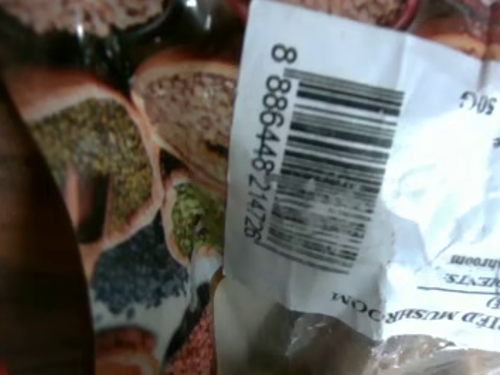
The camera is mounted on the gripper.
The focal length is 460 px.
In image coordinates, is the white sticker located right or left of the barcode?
Right
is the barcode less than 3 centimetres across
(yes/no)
Yes
